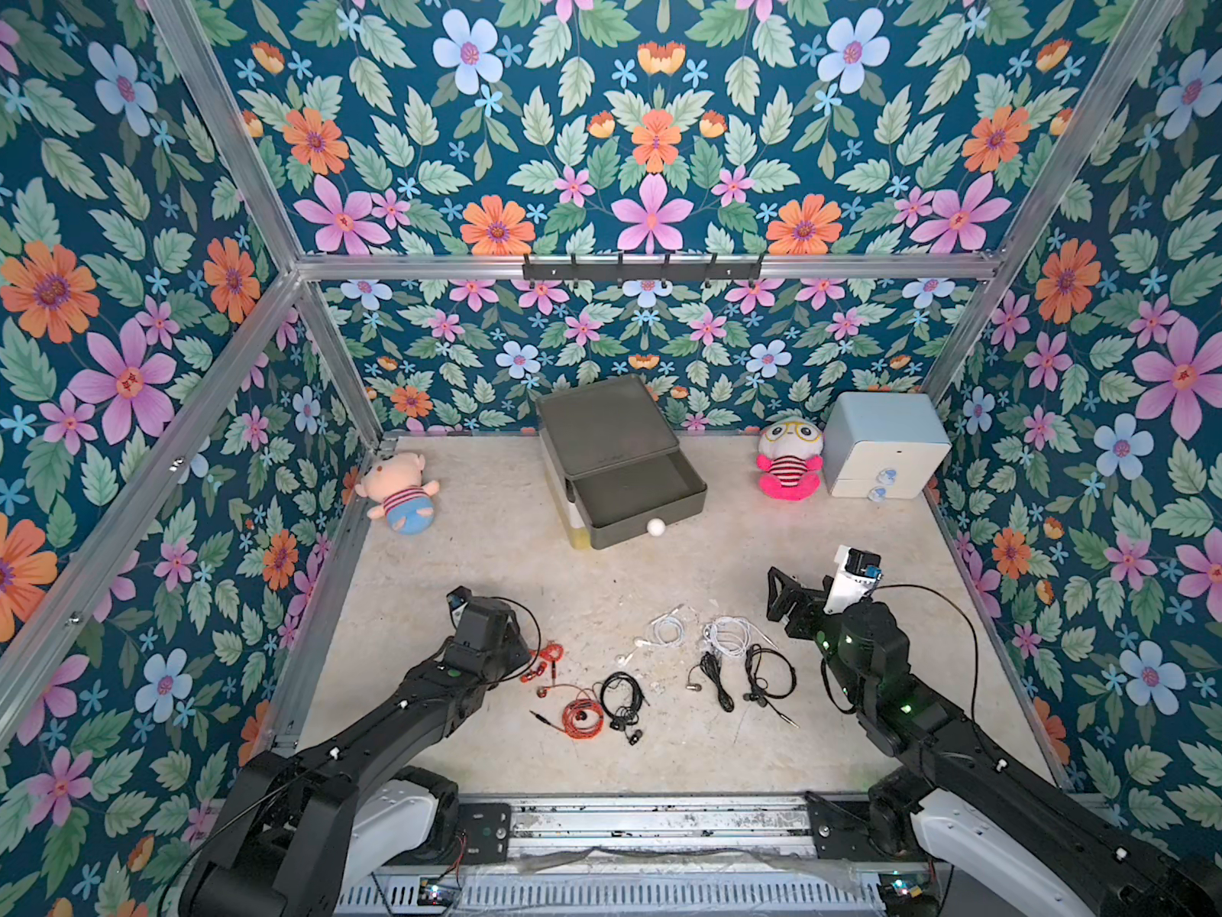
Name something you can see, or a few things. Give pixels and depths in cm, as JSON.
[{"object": "pink pig plush toy", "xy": [393, 480], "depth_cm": 105.7}, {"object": "white blue mini drawer cabinet", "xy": [876, 446], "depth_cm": 100.8}]
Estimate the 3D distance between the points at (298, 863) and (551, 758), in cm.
45.6
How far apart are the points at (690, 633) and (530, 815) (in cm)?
36.1
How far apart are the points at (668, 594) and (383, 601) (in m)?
0.50
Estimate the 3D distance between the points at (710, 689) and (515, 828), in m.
0.34
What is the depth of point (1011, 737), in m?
0.83
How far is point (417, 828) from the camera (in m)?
0.61
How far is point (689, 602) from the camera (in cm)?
97.5
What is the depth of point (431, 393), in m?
1.18
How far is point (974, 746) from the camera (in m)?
0.55
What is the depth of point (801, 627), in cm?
74.0
